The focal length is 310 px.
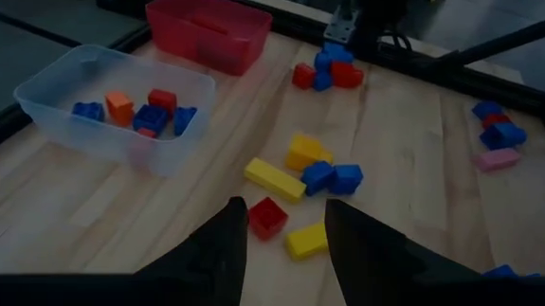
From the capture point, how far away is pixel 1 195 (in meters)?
0.296

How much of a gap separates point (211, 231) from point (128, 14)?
270.4 cm

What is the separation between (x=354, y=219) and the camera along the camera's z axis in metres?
0.087

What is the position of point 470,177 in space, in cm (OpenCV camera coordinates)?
(28.3, 3.5, 44.4)

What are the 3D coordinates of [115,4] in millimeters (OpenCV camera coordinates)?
(-1186, -1120, 2284)

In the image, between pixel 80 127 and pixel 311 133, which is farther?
pixel 311 133

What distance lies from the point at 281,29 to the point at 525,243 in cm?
53.9

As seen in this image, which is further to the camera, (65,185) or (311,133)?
(311,133)

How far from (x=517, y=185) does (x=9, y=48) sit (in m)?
2.450

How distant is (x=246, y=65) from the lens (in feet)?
1.684

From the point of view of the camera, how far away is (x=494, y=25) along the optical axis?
11.192 ft

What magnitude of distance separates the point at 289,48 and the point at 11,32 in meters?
2.216

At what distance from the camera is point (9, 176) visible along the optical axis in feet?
1.024

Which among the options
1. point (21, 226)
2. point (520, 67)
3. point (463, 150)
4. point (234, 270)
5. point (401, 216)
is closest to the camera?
point (234, 270)

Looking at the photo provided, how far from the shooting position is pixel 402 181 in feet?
1.359

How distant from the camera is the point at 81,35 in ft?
6.660

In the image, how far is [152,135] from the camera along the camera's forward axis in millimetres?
346

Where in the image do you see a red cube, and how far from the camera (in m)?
(267,217), 0.312 m
